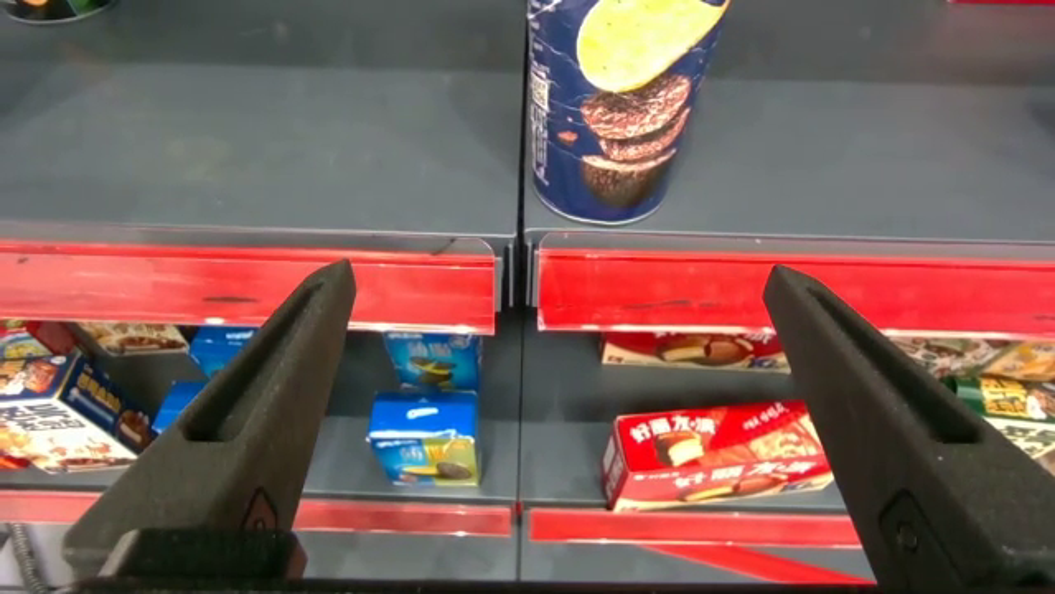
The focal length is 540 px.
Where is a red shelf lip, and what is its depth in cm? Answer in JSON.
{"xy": [71, 281], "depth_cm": 25.9}
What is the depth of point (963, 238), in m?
0.250
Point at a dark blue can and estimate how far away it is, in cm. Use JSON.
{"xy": [620, 50], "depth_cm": 19.6}
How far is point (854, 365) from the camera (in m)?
0.092
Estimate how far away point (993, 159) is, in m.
0.283
